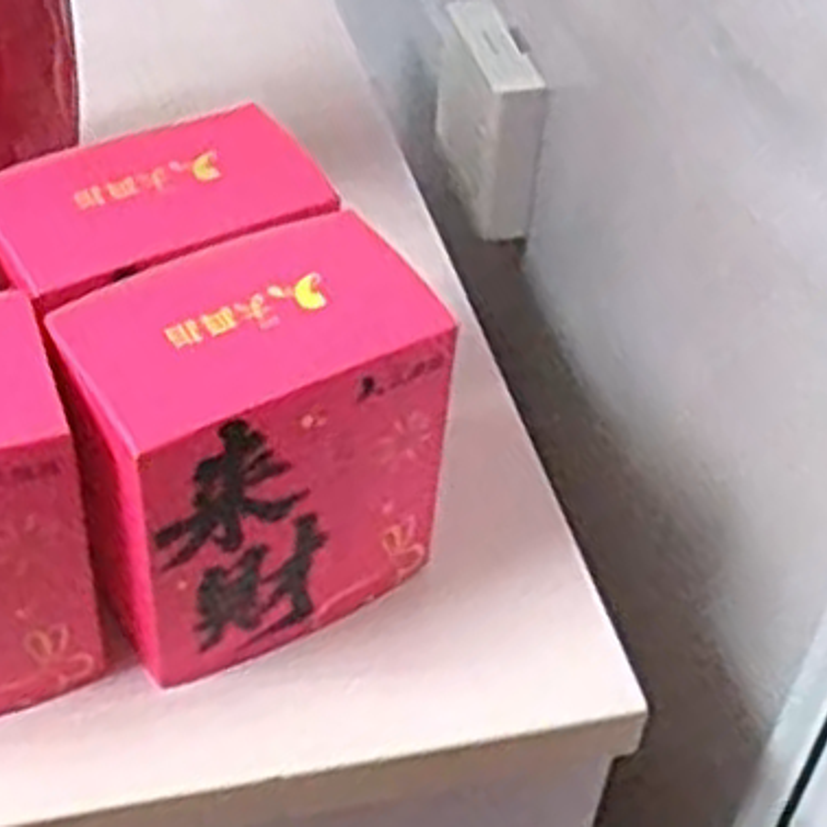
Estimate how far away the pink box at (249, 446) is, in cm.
44.1
